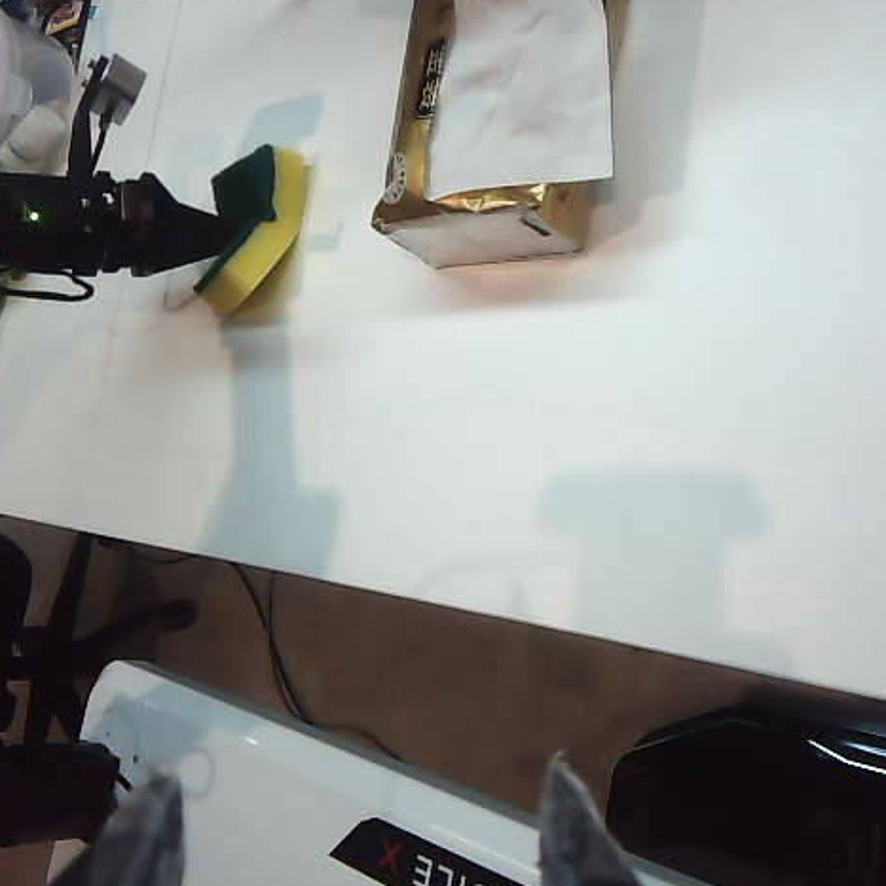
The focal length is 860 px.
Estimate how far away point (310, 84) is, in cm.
59.2
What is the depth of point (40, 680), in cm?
200.1
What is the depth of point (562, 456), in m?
0.398
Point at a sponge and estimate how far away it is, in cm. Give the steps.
Location: (260, 188)
Opposite edges: (241, 301), (266, 144)
Size in the image = √((266 − 241)² + (301 − 144)²) = 159 px
Actual size ≈ 10.6 cm
Distance = focal length × actual size ÷ size in the image = 860 × 10.6 ÷ 159 = 57.3 cm
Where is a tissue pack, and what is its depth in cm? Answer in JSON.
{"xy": [518, 221], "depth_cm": 38.7}
